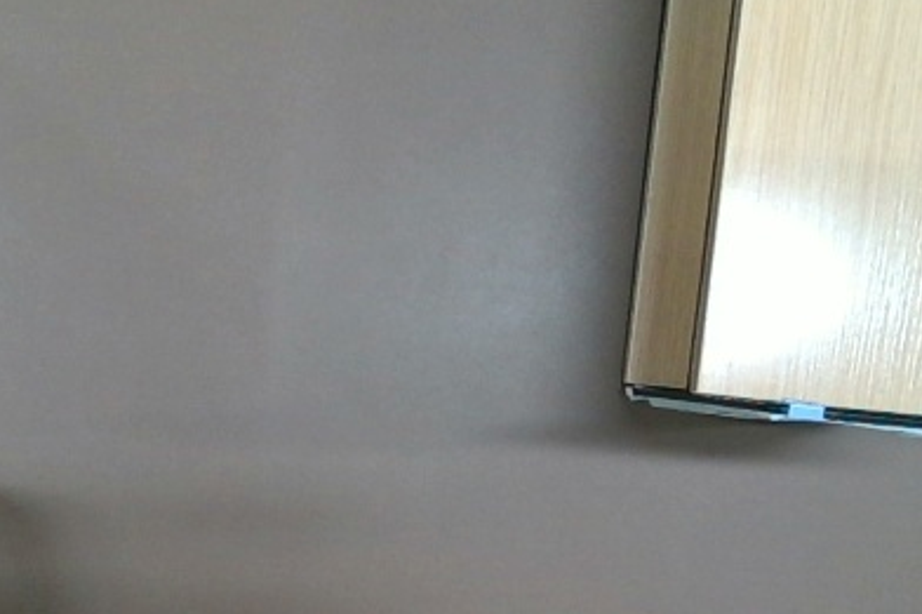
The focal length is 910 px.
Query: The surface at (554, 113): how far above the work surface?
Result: 0 millimeters
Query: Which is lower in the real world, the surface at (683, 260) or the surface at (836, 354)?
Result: the surface at (683, 260)
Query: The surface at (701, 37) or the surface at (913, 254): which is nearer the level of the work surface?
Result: the surface at (701, 37)
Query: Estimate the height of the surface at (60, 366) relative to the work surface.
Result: 0 millimeters
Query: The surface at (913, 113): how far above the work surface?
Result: 139 millimeters
